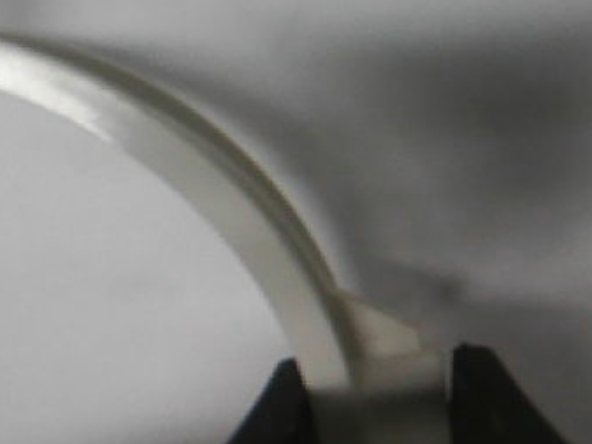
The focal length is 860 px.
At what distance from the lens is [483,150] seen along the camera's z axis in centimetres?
14.5

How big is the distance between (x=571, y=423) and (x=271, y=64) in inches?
3.17

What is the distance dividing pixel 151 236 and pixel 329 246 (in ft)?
0.10

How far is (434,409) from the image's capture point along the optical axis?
11.2cm

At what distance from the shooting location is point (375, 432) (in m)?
0.11

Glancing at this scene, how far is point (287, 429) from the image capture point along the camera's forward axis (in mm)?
94

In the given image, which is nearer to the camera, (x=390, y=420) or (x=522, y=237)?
(x=390, y=420)

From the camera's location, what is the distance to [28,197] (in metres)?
0.15

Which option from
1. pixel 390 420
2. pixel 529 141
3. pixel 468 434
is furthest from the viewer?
pixel 529 141

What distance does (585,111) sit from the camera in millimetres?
143

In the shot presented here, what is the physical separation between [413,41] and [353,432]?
68 mm

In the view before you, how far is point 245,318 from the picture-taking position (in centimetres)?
15.0

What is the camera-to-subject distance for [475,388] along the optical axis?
0.330ft

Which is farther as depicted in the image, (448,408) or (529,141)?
(529,141)

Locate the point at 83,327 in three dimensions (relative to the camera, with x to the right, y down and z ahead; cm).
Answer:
(-3.6, 1.8, 15.2)

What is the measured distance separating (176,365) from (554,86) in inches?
3.15

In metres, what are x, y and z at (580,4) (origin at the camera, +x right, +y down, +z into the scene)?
(0.048, -0.037, 0.142)

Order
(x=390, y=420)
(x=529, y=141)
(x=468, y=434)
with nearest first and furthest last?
1. (x=468, y=434)
2. (x=390, y=420)
3. (x=529, y=141)

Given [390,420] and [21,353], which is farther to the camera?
[21,353]

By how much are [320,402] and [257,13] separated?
2.81 inches

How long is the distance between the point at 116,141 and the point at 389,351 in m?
0.04

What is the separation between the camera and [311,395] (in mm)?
103

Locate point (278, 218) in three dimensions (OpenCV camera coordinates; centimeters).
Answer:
(-0.2, 0.0, 11.2)
